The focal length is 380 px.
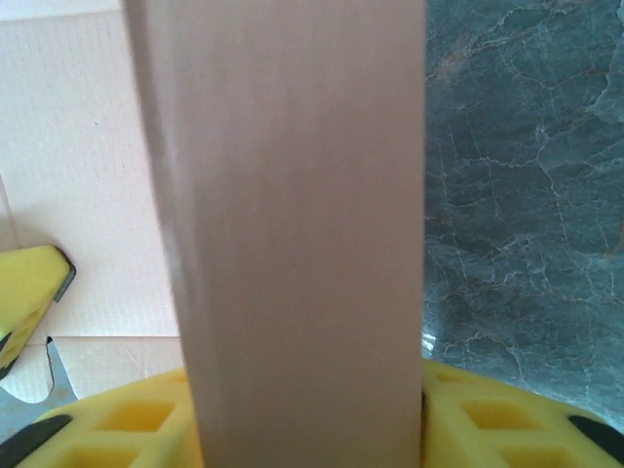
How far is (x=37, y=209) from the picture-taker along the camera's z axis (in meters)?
0.166

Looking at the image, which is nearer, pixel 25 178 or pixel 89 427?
pixel 89 427

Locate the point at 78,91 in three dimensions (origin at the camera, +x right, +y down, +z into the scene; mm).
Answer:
(-95, -56, 150)

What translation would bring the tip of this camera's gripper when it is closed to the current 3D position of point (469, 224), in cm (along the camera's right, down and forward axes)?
(6.9, -3.8, 7.8)

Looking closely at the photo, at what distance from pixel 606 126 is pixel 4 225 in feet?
0.808

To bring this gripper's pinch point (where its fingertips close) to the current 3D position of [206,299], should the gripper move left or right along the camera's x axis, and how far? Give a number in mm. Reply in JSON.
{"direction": "left", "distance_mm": 18}

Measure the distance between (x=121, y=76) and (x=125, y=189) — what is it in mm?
45

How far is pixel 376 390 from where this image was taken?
66 mm

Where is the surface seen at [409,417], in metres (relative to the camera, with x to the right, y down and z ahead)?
(0.017, 0.033, 0.067)

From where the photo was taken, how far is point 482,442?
57 mm

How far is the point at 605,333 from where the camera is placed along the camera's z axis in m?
0.136

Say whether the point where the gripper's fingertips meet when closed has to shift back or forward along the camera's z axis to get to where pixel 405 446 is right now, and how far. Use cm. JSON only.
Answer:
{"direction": "back", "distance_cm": 2.5}

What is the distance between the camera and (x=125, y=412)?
6.9 cm

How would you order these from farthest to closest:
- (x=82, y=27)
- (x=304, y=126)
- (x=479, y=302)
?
1. (x=479, y=302)
2. (x=82, y=27)
3. (x=304, y=126)

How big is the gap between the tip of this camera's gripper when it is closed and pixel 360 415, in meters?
0.028

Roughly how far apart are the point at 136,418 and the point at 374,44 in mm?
77

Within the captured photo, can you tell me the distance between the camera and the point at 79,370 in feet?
0.610

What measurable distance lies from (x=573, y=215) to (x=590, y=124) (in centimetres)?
3.3

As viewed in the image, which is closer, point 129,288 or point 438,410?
point 438,410

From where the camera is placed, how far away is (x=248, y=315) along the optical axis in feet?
0.201

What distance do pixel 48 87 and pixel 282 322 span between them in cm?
15.3

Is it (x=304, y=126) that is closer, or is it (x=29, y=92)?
(x=304, y=126)

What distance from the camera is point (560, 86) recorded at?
0.140 m

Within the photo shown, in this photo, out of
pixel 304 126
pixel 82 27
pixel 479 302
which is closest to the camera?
pixel 304 126

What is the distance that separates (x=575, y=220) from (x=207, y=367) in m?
0.141

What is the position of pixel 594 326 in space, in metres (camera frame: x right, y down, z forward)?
(0.102, 0.035, 0.139)

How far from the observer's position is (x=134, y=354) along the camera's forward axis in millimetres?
181
